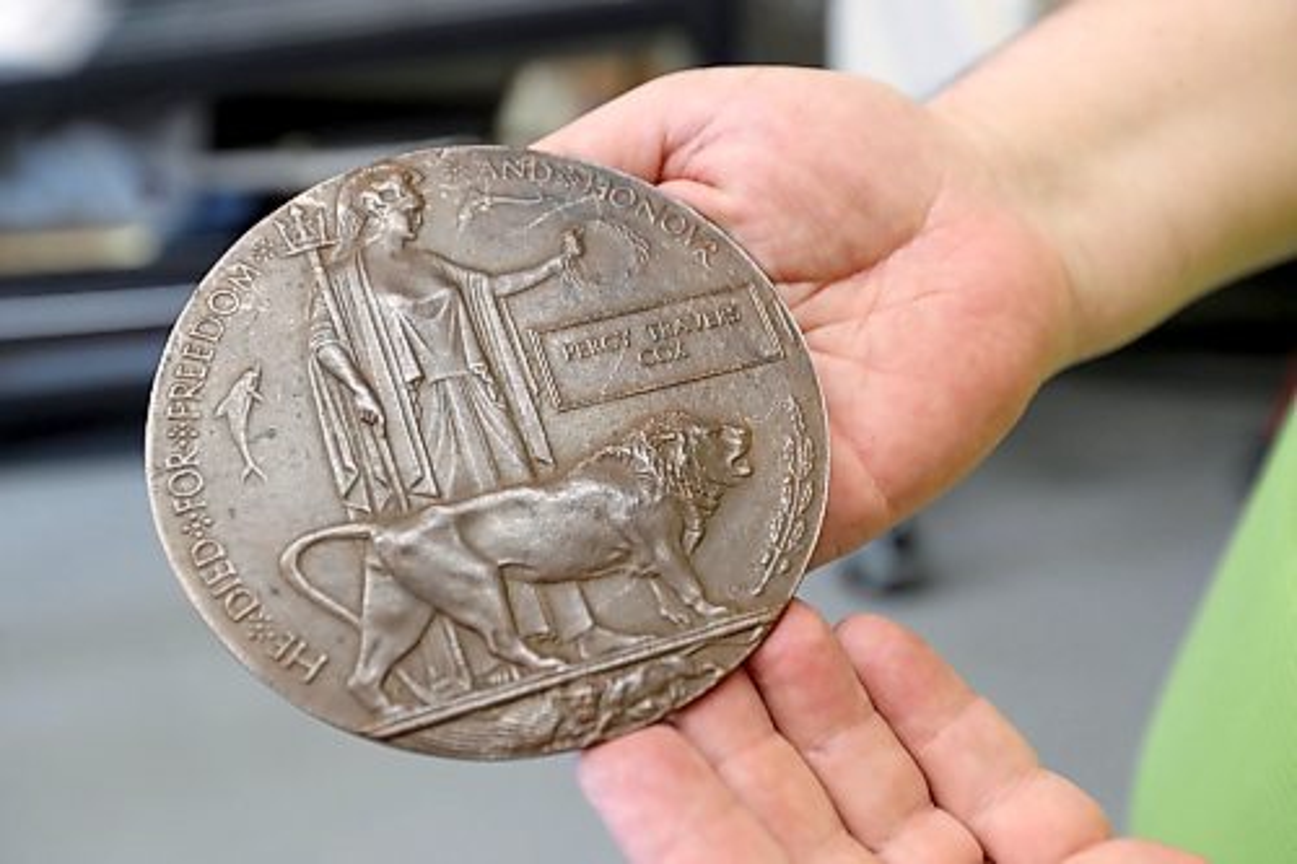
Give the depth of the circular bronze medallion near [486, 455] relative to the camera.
16.5 inches
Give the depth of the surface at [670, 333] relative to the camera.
17.2 inches
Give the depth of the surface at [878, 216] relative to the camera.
18.2 inches
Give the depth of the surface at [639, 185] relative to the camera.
17.6 inches
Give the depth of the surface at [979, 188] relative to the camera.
18.8 inches
